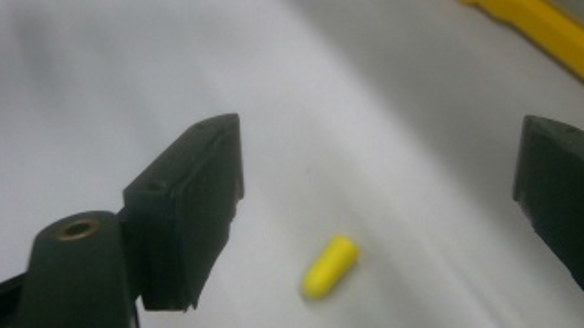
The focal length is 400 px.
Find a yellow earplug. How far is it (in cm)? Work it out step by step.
Location: (330, 266)
Edges: (307, 298), (350, 241)
Apparent size = √((350 − 307)² + (298 − 241)²) = 71 px
Actual size ≈ 2.5 cm
Distance from the camera = focal length × actual size / apparent size = 400 × 2.5 / 71 = 14.1 cm
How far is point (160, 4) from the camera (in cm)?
23.9
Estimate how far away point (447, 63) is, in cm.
21.8
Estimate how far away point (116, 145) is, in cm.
18.5
